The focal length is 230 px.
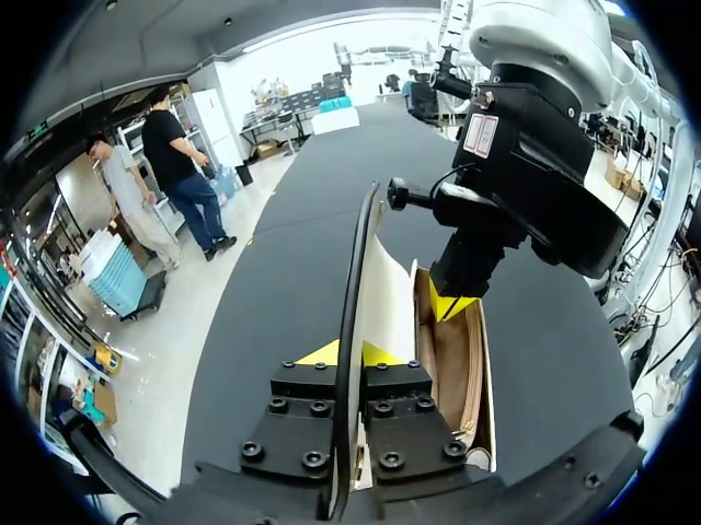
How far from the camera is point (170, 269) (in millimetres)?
2262

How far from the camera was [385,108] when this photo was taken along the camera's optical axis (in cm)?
184.1

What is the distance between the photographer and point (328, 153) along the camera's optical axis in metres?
0.981

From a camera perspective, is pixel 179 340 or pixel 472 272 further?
pixel 179 340

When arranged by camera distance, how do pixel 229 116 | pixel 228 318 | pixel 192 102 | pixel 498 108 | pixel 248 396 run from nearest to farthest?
pixel 498 108
pixel 248 396
pixel 228 318
pixel 192 102
pixel 229 116

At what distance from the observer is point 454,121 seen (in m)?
3.487

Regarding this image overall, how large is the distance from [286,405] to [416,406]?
0.148 feet

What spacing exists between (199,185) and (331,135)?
1.369 metres

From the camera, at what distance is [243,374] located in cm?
29.8

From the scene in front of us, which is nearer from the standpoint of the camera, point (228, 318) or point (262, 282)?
point (228, 318)

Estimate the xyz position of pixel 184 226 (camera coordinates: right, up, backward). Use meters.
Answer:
(-2.769, 0.569, -3.134)

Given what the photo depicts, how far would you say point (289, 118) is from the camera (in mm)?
4204

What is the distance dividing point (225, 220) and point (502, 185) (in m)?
3.309

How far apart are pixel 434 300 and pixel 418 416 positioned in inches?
5.60

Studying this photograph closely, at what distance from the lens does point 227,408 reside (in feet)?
0.844

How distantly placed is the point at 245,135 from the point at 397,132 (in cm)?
488.6

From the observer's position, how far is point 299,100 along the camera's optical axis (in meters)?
4.256

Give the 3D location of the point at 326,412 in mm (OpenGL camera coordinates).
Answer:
(-8, -51, -66)

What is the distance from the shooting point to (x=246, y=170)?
363.2 centimetres

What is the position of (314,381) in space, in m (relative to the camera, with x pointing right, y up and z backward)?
(-0.013, -0.044, -0.076)

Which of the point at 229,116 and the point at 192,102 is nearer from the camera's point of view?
the point at 192,102

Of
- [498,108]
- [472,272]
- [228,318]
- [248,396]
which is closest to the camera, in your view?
[498,108]

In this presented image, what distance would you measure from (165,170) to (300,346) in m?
2.084
